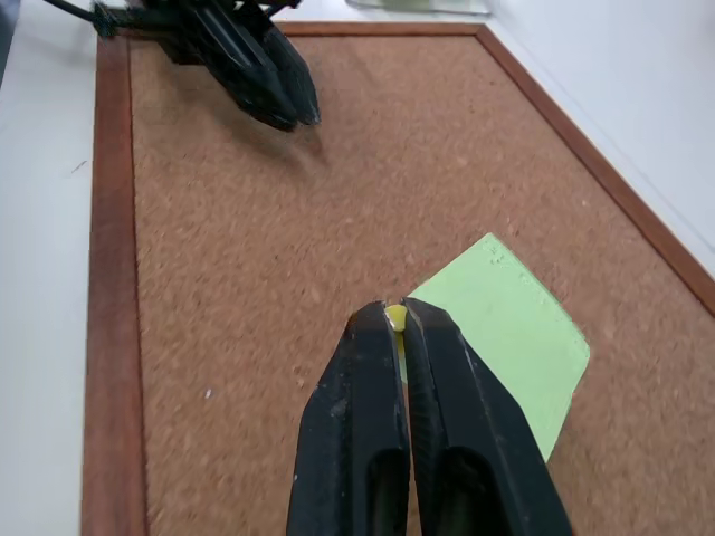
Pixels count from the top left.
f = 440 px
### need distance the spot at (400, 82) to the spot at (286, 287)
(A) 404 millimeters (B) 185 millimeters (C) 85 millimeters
B

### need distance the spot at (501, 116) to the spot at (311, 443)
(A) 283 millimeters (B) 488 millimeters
A

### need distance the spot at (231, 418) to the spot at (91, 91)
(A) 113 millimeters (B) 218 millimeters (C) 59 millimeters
B

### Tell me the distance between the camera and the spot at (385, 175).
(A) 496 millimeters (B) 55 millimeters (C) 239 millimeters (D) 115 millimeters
C

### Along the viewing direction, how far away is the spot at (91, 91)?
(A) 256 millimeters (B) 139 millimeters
A

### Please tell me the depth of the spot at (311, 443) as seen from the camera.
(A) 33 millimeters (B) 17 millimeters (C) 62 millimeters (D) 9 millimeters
C

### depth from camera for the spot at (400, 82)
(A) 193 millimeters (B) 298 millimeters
B

